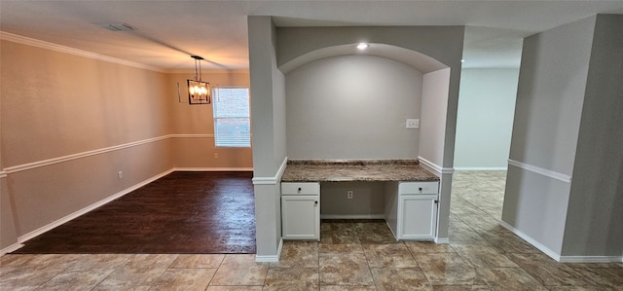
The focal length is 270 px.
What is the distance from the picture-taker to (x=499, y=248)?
3.05 m

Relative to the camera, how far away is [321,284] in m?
2.45

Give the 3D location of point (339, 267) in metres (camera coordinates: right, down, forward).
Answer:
(0.28, 1.22, 2.71)

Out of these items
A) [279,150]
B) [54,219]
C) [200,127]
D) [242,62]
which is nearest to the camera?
[279,150]

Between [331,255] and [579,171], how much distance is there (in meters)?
2.59

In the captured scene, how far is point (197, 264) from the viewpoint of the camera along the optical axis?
9.11 ft

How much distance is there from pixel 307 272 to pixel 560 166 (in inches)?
110

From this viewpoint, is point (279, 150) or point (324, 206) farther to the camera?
point (324, 206)

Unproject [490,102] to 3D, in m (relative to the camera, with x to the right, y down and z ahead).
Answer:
(4.18, -1.00, 6.30)

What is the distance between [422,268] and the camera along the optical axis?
2686 mm

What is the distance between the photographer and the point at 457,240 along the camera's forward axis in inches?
127

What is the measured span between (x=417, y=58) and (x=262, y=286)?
115 inches

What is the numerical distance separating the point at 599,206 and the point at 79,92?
6.58 m

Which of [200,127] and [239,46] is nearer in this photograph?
[239,46]

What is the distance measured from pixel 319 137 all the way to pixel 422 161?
4.61ft

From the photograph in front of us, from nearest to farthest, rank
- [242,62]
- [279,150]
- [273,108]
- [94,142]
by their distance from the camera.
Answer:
[273,108]
[279,150]
[94,142]
[242,62]

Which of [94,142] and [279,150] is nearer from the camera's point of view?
[279,150]

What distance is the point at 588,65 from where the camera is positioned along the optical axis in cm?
248

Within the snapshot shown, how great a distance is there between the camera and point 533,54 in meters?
3.13

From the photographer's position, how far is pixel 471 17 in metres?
2.52

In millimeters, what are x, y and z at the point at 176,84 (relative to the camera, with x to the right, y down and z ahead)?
(-3168, -1441, 6332)

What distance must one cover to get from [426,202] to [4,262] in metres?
4.57

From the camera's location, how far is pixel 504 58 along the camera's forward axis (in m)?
4.84
